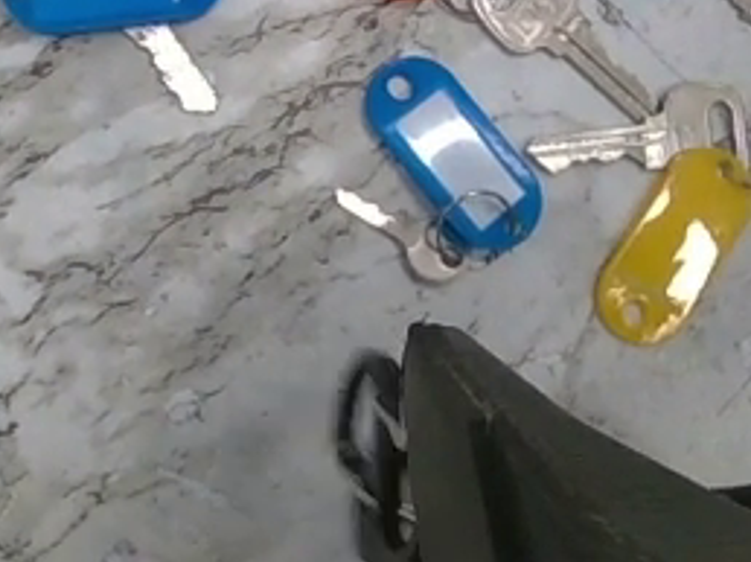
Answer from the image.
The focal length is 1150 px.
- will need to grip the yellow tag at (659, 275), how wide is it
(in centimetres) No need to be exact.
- 2 cm
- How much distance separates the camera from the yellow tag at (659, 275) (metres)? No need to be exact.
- 0.25 m
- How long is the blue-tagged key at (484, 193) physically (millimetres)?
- 49 mm
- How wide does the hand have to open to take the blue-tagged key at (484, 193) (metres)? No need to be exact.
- 0.02 m
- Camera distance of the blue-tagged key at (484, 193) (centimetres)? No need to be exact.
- 25 cm
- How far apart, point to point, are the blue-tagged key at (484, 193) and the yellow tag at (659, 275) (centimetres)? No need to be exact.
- 5 cm
